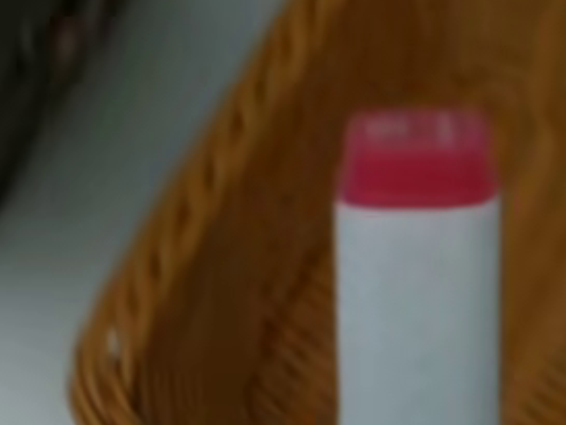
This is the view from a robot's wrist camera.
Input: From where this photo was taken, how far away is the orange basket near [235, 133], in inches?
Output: Close to 12.4 in.
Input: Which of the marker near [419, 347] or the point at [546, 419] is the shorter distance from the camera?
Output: Going with the marker near [419, 347].
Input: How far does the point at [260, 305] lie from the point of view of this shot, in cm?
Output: 35.2 cm, roughly.
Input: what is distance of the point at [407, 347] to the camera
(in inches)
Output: Its depth is about 4.0 in.
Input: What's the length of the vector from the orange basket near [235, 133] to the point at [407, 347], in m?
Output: They're about 0.217 m apart.
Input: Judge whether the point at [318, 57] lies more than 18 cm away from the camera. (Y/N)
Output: Y
